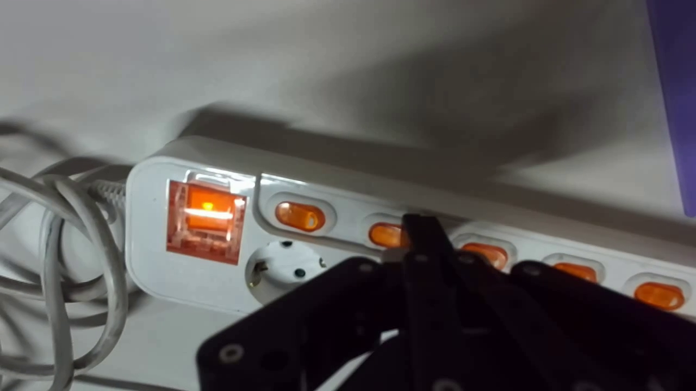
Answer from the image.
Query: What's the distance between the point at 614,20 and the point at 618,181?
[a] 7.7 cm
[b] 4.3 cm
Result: a
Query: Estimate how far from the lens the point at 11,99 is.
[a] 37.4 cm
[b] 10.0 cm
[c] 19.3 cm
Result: c
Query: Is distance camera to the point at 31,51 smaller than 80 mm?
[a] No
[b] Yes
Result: a
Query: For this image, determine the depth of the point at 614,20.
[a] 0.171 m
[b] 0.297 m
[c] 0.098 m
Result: a
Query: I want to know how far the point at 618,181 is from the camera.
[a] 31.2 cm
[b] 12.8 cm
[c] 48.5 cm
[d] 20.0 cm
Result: d
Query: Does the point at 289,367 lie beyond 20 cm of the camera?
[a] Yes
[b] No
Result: b
